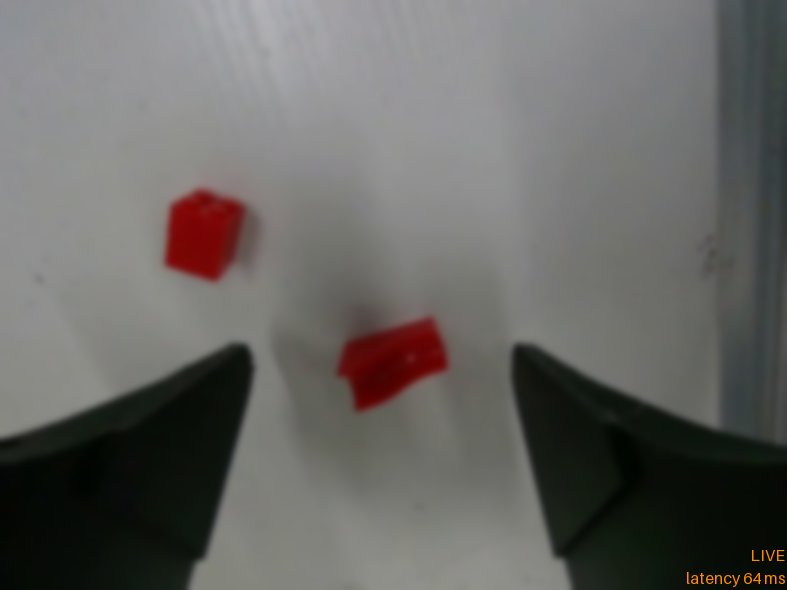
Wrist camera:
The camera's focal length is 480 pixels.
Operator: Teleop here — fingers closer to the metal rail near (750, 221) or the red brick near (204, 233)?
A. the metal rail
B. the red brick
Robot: B
